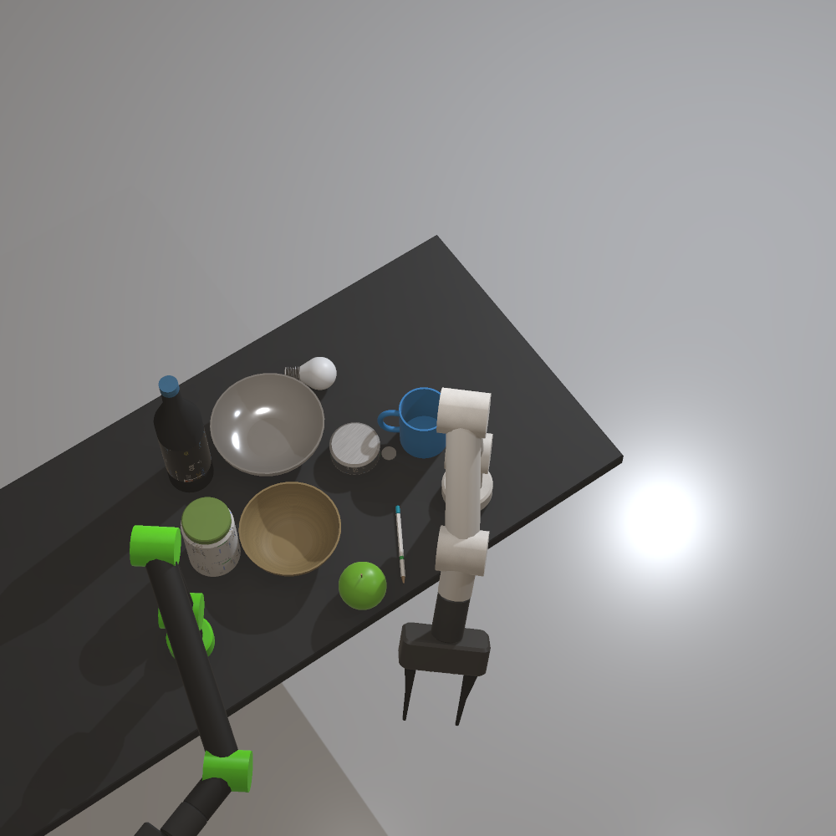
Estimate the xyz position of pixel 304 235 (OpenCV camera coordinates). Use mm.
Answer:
(-259, -417, 4110)

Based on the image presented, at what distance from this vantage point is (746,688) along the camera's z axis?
3585 mm

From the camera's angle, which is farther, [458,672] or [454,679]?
[454,679]

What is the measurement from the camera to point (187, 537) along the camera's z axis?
2832 millimetres

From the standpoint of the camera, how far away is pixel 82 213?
13.590 ft

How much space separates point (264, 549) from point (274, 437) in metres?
0.21

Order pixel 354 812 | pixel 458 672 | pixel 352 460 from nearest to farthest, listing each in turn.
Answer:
1. pixel 458 672
2. pixel 352 460
3. pixel 354 812

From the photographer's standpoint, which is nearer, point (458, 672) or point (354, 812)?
point (458, 672)

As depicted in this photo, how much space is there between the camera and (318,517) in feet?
9.72

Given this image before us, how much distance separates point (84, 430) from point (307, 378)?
973 mm

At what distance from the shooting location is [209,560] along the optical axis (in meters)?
2.87

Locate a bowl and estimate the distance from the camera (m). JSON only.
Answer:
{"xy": [267, 424], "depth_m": 3.060}

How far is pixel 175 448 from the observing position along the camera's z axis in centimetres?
286.4

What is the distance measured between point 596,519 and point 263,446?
0.98 meters

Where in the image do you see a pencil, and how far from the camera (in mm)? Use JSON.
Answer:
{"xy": [400, 543], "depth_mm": 2949}

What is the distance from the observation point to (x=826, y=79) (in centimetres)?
431.4

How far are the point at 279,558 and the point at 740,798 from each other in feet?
3.69

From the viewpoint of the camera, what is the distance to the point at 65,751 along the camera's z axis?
2.79 m

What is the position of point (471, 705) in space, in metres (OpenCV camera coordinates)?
(0.107, 0.570, 3.572)
